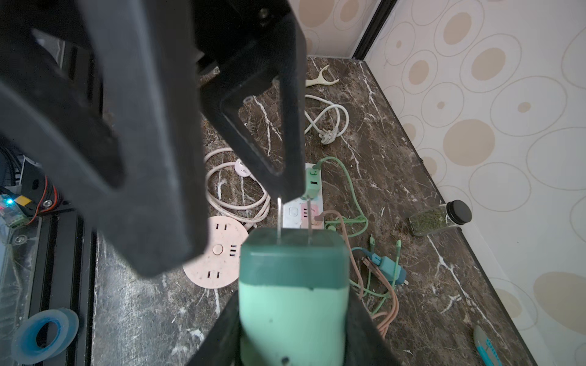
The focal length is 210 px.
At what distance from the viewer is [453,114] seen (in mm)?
514

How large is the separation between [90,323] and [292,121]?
36.9 centimetres

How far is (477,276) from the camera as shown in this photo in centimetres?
45.8

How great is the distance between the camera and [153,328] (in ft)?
0.915

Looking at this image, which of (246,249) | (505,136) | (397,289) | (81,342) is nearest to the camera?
(246,249)

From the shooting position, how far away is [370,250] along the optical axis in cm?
40.8

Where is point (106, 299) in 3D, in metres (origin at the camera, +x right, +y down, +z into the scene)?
(-0.253, 0.150, 0.279)

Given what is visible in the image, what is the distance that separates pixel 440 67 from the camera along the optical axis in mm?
524

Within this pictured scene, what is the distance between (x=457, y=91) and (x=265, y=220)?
0.538 metres

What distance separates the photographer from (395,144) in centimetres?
56.6

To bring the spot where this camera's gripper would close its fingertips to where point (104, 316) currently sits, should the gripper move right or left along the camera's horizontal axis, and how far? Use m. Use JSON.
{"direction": "left", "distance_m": 0.248}

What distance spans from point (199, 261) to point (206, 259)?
0.41 inches

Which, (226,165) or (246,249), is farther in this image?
(226,165)

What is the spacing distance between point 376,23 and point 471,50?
0.295m

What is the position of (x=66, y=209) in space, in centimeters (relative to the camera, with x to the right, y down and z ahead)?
(-33.3, 3.9, 30.2)

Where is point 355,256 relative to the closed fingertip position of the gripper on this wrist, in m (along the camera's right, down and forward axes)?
(0.122, 0.087, 0.307)

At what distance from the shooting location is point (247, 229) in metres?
0.352

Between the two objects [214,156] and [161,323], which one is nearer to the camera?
[161,323]

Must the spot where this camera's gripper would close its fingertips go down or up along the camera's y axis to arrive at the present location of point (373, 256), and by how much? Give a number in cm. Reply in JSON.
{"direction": "down", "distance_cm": 8.0}

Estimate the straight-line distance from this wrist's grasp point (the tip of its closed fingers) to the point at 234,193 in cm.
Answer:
31.2

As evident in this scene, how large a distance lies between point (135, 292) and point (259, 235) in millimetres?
319

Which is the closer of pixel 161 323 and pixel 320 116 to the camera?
pixel 161 323

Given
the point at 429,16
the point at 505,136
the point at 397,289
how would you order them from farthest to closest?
1. the point at 429,16
2. the point at 505,136
3. the point at 397,289

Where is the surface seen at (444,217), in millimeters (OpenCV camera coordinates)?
(290, 65, 393)

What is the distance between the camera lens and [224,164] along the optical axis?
39.9cm

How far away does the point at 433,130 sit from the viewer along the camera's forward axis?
56.2 cm

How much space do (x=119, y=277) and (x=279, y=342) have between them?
0.332m
